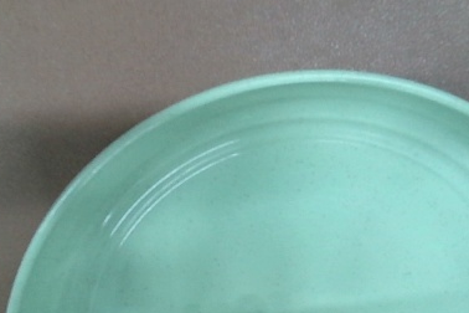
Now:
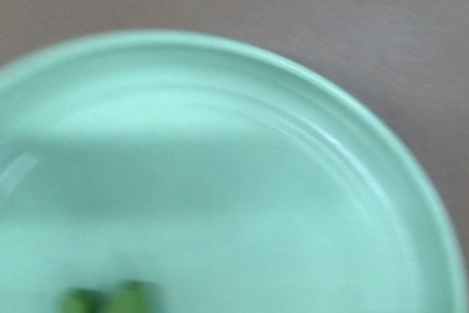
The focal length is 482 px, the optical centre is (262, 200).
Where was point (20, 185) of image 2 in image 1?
[147, 230]
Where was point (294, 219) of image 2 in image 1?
[434, 255]
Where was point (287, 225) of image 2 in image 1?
[426, 262]
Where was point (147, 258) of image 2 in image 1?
[278, 301]
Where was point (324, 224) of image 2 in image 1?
[466, 260]
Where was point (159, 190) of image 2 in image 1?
[293, 230]
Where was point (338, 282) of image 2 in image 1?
out of view
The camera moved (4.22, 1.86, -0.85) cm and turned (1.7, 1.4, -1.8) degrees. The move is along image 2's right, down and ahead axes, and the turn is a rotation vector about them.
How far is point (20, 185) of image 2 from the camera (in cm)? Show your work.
Match in image 1: (147, 230)
Lens distortion: small
Corrected for the turn = (147, 230) rotated by (-1.7, -1.4, 1.8) degrees = (133, 241)
Shift in x = 133 - 20 = 113 px
Pixels from centre = 133 - 262 = -129 px
Depth = (focal length × move right - pixels from centre × move ahead) / shift = (482 × 4.22 - (-129) × (-0.85)) / 113 = (2034.04 - 109.65) / 113 = 1924.39 / 113 = 17.0 cm
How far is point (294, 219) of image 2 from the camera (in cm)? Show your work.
Match in image 1: (434, 255)
Lens distortion: small
Corrected for the turn = (434, 255) rotated by (-1.7, -1.4, 1.8) degrees = (419, 274)
Shift in x = 419 - 294 = 125 px
Pixels from centre = 419 - 262 = 157 px
Depth = (focal length × move right - pixels from centre × move ahead) / shift = (482 × 4.22 - 157 × (-0.85)) / 125 = (2034.04 - (-133.45)) / 125 = 2167.49 / 125 = 17.3 cm
